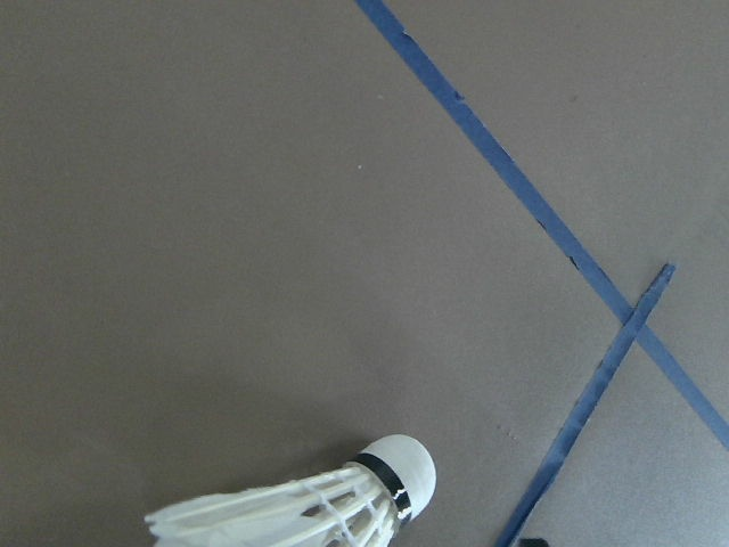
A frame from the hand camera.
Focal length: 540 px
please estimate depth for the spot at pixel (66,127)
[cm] Its depth is about 16.1 cm.
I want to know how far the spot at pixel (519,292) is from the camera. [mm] Maybe 229 mm.
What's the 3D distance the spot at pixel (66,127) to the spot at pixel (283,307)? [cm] My estimate is 8.7 cm.
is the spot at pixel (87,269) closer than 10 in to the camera Yep
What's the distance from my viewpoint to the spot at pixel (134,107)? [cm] Depth: 16.9 cm.
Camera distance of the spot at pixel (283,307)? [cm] 18.6 cm, roughly.
